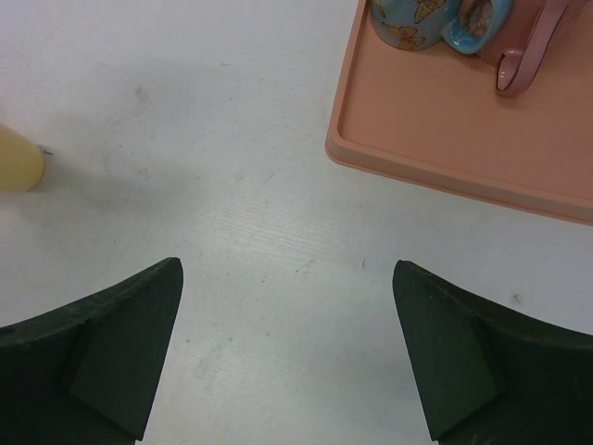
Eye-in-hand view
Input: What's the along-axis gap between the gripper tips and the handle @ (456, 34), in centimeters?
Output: That'd be 27.8 cm.
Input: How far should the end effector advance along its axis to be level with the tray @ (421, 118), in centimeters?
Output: Estimated 22.9 cm.
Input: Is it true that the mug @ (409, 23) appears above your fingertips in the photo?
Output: Yes.
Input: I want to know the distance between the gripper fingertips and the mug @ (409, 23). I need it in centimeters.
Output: It measures 29.1 cm.
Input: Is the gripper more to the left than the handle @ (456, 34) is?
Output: yes
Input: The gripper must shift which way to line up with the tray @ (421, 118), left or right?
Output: Right!
